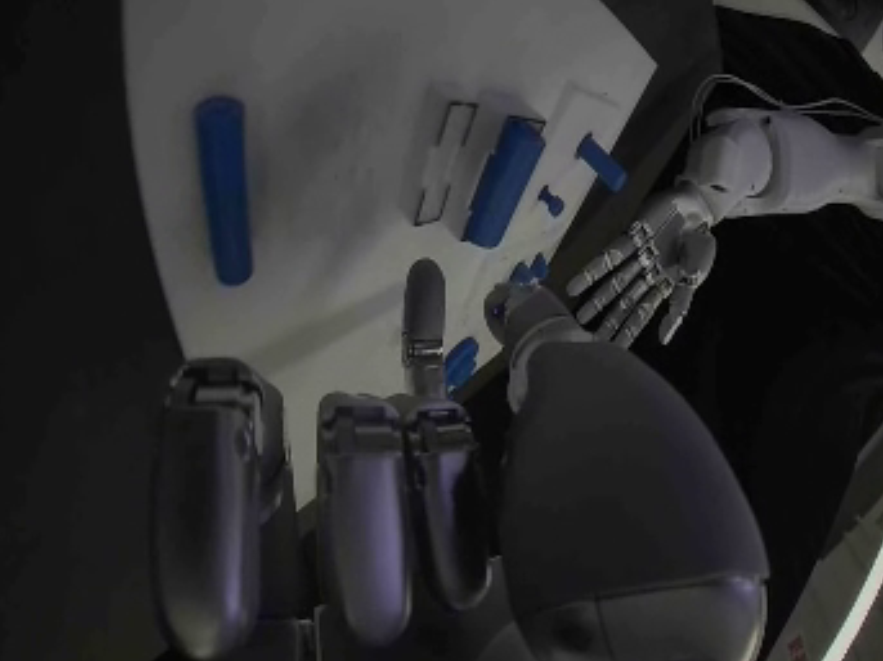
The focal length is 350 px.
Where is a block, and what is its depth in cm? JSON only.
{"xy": [500, 181], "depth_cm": 17.8}
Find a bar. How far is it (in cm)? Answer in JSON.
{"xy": [222, 189], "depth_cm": 7.9}
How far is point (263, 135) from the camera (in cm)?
9.1
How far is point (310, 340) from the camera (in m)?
0.177
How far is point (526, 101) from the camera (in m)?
0.183
